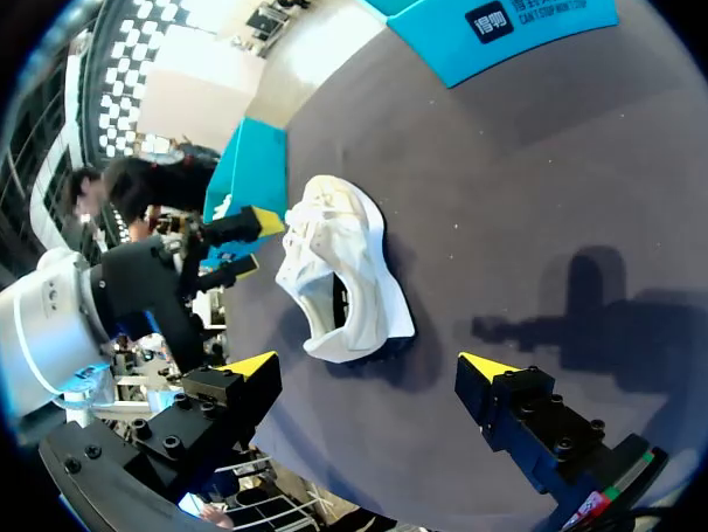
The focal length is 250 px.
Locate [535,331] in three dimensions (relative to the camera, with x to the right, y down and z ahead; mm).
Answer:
(172, 63, 182)

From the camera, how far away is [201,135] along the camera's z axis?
4.415 metres

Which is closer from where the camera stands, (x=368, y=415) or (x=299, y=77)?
(x=368, y=415)

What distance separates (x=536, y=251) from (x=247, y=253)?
0.680 meters

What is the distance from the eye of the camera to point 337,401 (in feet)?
1.221

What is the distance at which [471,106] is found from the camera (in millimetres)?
240

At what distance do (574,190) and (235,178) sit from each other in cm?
56.8

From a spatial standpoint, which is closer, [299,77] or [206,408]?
[206,408]

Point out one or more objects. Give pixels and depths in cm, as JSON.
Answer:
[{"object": "shoe", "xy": [342, 278], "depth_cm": 25.6}]

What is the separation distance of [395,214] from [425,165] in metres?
0.077

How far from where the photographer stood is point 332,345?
23.1 centimetres

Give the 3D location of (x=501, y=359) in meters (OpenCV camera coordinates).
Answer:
(0.148, 0.095, 0.203)

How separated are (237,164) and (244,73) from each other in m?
5.990

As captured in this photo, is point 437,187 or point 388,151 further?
point 388,151

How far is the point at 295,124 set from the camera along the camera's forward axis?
0.586m

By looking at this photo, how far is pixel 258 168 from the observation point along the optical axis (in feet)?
1.688

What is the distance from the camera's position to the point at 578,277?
15.4cm

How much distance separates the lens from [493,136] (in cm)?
22.1
